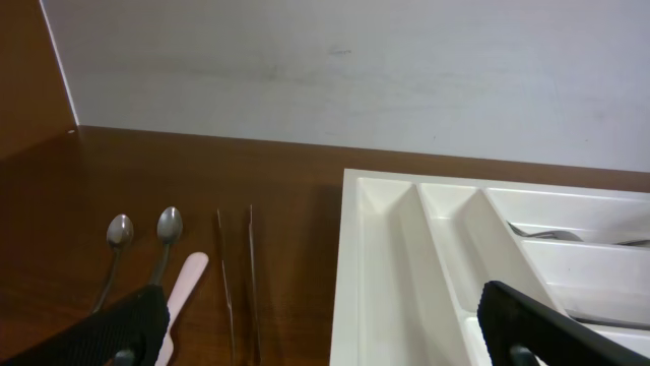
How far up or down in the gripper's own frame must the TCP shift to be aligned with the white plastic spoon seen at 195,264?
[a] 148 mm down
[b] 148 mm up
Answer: a
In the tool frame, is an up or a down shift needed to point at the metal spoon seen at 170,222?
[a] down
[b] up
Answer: a
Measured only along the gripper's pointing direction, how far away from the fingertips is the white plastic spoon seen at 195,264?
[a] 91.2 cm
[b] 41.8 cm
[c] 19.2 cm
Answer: c
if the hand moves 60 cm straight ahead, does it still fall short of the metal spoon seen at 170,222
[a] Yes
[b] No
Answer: b
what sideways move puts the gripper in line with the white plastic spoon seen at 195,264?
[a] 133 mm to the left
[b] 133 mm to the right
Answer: a
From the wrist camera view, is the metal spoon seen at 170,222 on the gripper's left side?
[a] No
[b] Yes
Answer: b
